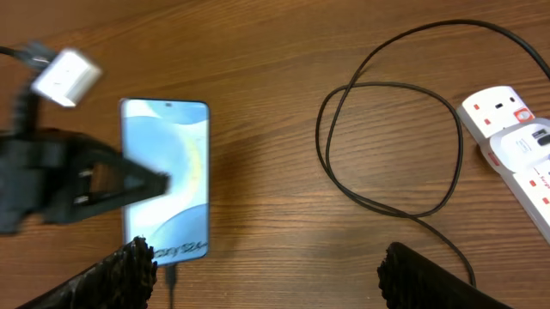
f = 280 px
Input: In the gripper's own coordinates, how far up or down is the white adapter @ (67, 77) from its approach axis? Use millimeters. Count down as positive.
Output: -39
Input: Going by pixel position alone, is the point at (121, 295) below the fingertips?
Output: Yep.
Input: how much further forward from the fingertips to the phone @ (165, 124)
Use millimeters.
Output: 165
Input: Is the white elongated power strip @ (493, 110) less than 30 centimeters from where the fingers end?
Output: Nope.
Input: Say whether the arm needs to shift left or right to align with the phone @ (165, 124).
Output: left
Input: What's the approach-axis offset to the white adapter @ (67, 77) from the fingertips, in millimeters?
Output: 125
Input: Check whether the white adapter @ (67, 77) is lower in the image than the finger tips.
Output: Nope.
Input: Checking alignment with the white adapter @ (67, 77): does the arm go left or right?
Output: left
